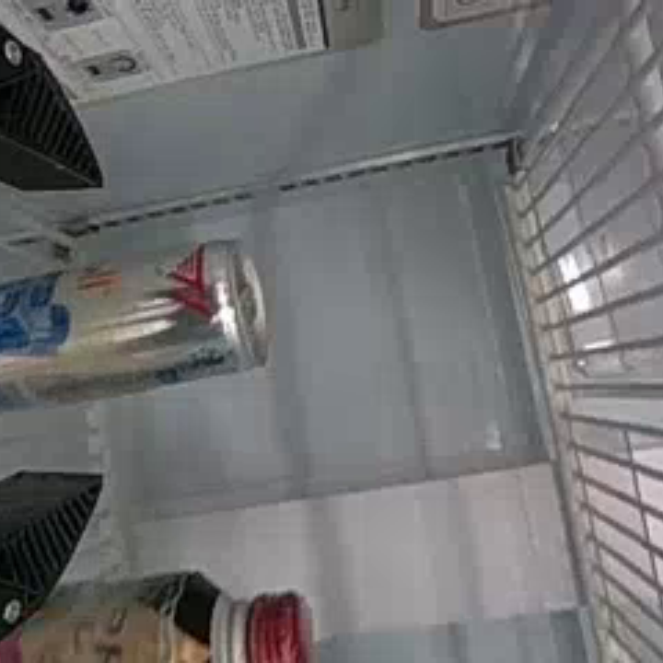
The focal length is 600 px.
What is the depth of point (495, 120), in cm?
32.0
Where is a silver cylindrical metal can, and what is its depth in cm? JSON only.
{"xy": [87, 330], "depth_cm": 21.9}
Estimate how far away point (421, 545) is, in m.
0.354
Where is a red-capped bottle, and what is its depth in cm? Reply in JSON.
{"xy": [114, 625], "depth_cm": 21.7}
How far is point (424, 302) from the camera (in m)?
0.378
